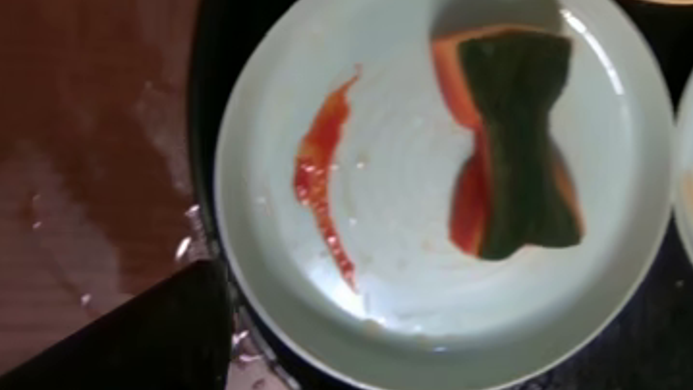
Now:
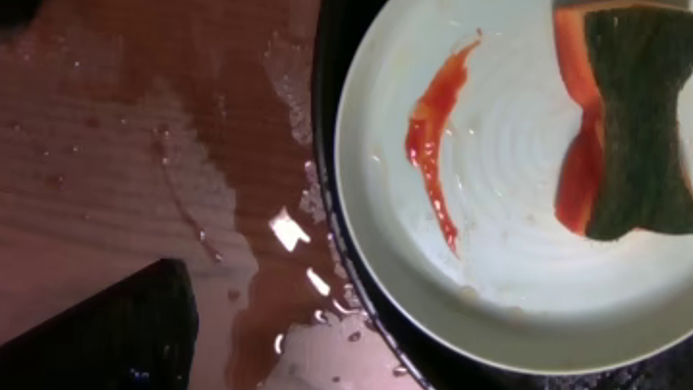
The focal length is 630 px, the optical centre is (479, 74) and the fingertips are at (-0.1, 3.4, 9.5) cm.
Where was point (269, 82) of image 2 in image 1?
[145, 133]
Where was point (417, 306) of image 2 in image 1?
[319, 346]
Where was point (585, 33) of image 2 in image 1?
[462, 62]
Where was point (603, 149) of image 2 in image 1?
[489, 172]
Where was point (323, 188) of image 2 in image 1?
[208, 237]
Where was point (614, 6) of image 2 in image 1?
[488, 33]
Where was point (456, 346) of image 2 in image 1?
[361, 382]
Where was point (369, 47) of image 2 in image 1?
[245, 91]
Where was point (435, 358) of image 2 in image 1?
out of view
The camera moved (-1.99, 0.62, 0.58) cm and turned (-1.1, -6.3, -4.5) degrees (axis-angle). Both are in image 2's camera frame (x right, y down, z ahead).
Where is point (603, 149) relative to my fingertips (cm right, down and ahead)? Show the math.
Match in image 1: (489, 172)
Lens distortion: small
Without the rotation = (489, 172) rotated by (1.1, 6.3, 4.5) degrees = (551, 164)
Disparity in x = 551 - 603 = -52 px
Pixels from centre = 551 - 479 = 72 px
Depth = (focal length * move right - pixels from centre * move ahead) / disparity = (630 * (-1.99) - 72 * 0.58) / (-52) = (-1253.7 - 41.76) / (-52) = -1295.46 / (-52) = 24.9 cm
Right of the camera = (x - centre x) * depth / focal length = (603 - 479) * 24.9 / 630 = 4.9 cm
Down from the camera = (y - centre y) * depth / focal length = (149 - 74) * 24.9 / 630 = 3.0 cm
From the fingertips = (right, down, depth) - fingertips = (4.9, 3.0, 24.9) - (-0.1, 3.4, 9.5) = (5.0, -0.4, 15.4) cm
Between the fingers? no
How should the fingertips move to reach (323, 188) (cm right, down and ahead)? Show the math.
Match in image 1: (208, 237)
Lens distortion: small
Without the rotation = (208, 237) rotated by (1.1, 6.3, 4.5) degrees = (277, 200)
Disparity in x = 277 - 323 = -46 px
Pixels from centre = 277 - 479 = -202 px
Depth = (focal length * move right - pixels from centre * move ahead) / disparity = (630 * (-1.99) - (-202) * 0.58) / (-46) = (-1253.7 - (-117.16)) / (-46) = -1136.54 / (-46) = 24.7 cm
Right of the camera = (x - centre x) * depth / focal length = (323 - 479) * 24.7 / 630 = -6.1 cm
Down from the camera = (y - centre y) * depth / focal length = (188 - 74) * 24.7 / 630 = 4.5 cm
From the fingertips = (right, down, depth) - fingertips = (-6.1, 4.5, 24.7) - (-0.1, 3.4, 9.5) = (-6.0, 1.1, 15.2) cm
Between the fingers? no
